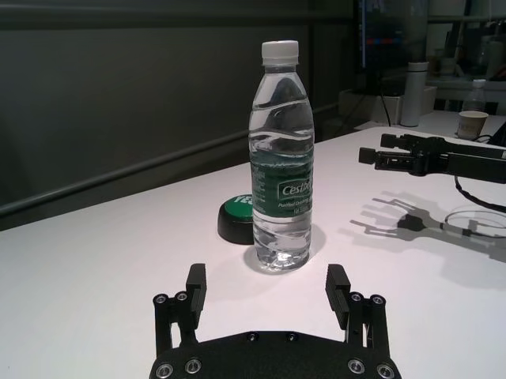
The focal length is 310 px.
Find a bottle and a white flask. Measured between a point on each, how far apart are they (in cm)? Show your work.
Bottle: pixel (282, 174), depth ≈ 29.1 cm
White flask: pixel (413, 95), depth ≈ 108.3 cm
Offset in the image plane ≈ 62.9 cm
Depth offset = 108.3 − 29.1 = 79.2 cm
Straight-line distance = √(offset in the image plane² + depth offset²) = √(62.9² + 79.2²) = 101.1 cm
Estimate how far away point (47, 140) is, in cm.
77.5
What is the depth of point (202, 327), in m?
0.276
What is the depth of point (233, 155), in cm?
110.8
